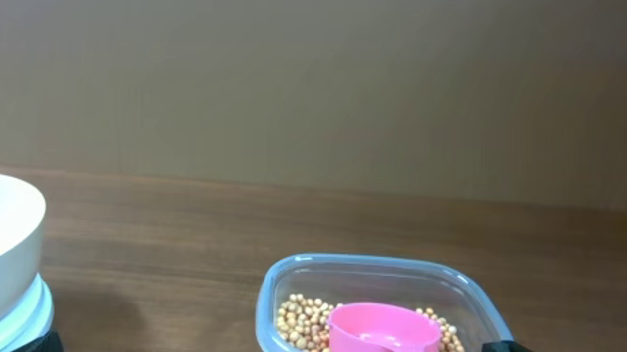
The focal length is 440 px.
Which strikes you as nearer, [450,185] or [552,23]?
[552,23]

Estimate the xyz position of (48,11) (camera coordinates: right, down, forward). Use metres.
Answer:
(-0.329, -0.205, 0.529)

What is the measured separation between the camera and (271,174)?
0.63 m

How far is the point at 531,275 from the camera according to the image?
0.49 metres

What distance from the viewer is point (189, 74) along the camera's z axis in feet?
1.87

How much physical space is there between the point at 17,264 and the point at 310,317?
0.20m

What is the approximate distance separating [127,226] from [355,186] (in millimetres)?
318

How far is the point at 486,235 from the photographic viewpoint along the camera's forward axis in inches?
22.14

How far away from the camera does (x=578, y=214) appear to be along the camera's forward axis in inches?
25.81

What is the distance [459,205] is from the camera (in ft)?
2.09

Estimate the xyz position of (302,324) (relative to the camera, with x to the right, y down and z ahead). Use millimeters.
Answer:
(-8, 108, 316)

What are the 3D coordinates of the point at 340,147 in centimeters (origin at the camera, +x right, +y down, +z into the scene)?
(3.6, -3.9, 62.0)

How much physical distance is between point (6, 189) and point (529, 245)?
0.56 meters

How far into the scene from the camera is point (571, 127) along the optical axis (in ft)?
2.06

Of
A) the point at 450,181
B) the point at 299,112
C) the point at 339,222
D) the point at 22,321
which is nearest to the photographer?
the point at 22,321

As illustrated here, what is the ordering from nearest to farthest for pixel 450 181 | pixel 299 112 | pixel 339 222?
pixel 339 222
pixel 299 112
pixel 450 181

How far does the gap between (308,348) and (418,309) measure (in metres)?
0.10

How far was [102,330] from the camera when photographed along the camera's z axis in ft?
1.10

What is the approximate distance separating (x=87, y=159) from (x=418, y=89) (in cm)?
46.6

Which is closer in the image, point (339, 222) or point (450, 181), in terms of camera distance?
point (339, 222)

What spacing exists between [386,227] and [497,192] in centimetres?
20.9

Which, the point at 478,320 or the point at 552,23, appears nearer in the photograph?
the point at 478,320

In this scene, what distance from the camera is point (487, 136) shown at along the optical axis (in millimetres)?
627
